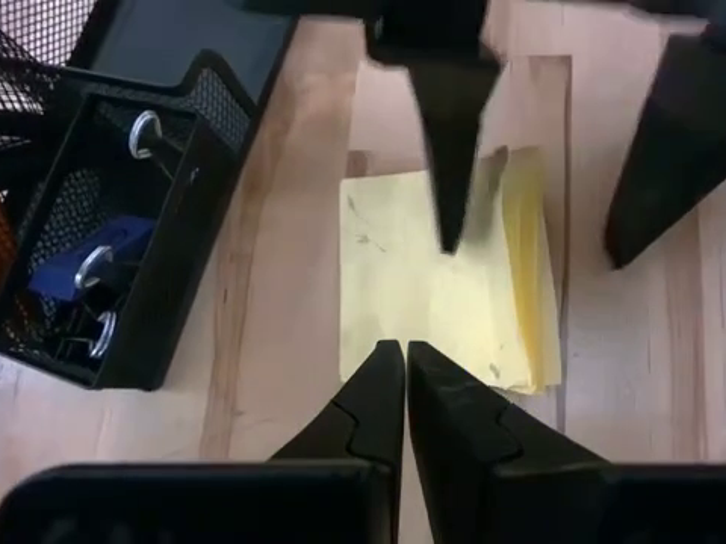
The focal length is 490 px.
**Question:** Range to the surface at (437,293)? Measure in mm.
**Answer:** 175 millimeters

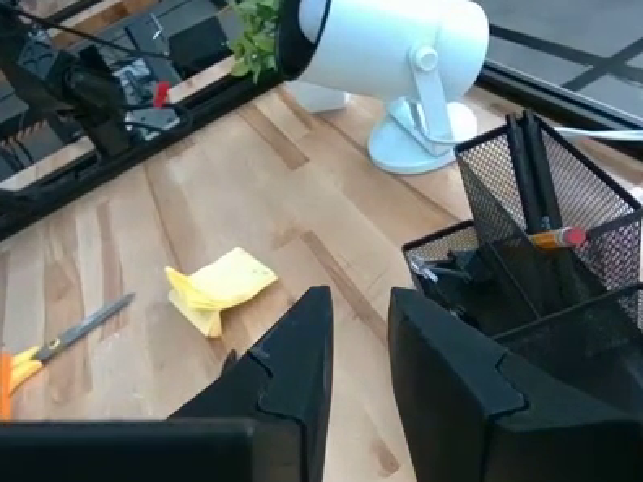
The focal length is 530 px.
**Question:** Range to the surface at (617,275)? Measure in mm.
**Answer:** 263 millimeters

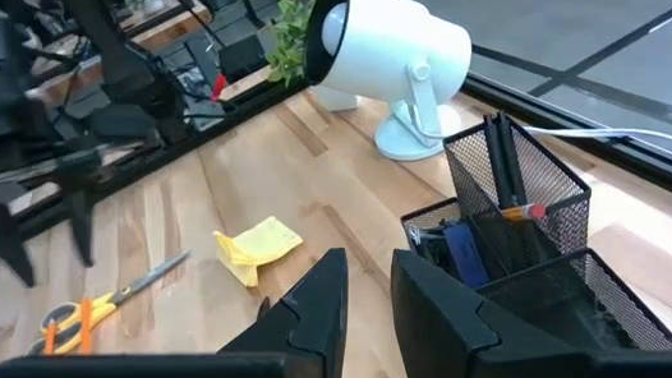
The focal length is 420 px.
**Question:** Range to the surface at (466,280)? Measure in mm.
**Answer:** 310 millimeters

